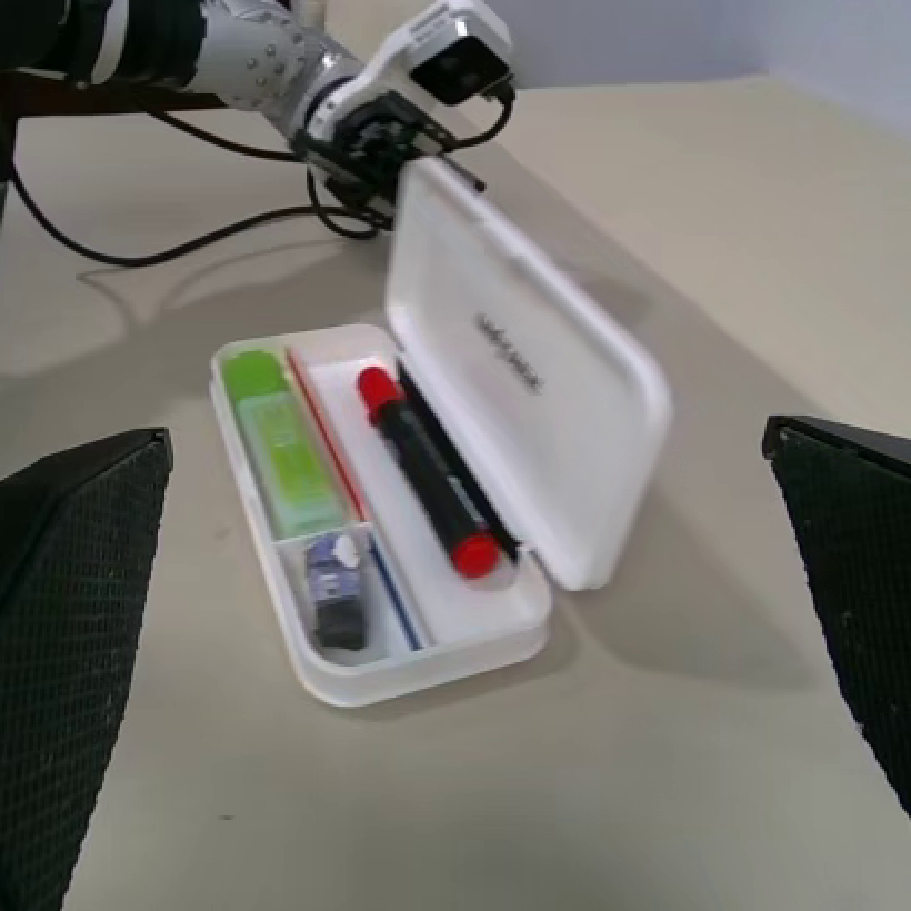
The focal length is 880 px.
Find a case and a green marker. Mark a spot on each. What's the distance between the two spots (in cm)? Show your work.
Case: at (543, 394), depth ≈ 30.4 cm
Green marker: at (303, 498), depth ≈ 32.9 cm
Difference in the image plane ≈ 9.5 cm
Depth difference = 32.9 - 30.4 = 2.5 cm
Total distance = √(difference in the image plane² + depth difference²) = √(9.5² + 2.5²) = 9.8 cm
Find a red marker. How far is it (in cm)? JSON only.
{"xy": [441, 489], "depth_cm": 32.4}
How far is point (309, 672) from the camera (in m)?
0.260
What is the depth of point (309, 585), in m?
0.289
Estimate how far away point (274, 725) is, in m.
0.255
